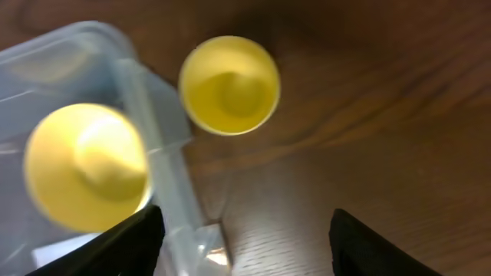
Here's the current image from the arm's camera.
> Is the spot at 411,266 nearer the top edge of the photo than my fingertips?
No.
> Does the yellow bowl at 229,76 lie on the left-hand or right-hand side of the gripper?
My answer: left.
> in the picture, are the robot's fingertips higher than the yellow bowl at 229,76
No.
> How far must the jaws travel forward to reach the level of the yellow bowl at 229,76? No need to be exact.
That'd be 20 cm.
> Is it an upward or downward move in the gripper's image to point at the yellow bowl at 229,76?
The gripper should go up.
